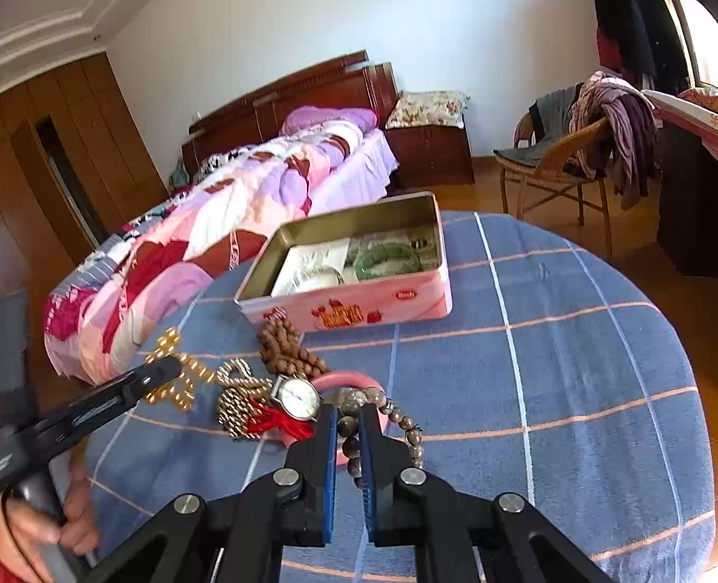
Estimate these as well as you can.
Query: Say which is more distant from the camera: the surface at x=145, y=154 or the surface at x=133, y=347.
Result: surface at x=145, y=154
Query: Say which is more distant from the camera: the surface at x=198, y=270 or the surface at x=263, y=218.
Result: surface at x=263, y=218
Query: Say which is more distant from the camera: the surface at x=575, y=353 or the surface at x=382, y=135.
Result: surface at x=382, y=135
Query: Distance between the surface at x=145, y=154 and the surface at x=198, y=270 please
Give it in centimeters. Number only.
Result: 332.8
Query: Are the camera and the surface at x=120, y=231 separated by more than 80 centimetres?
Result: yes
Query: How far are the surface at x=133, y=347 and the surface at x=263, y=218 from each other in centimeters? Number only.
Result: 48.3
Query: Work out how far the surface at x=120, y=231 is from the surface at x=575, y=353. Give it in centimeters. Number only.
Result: 223.4
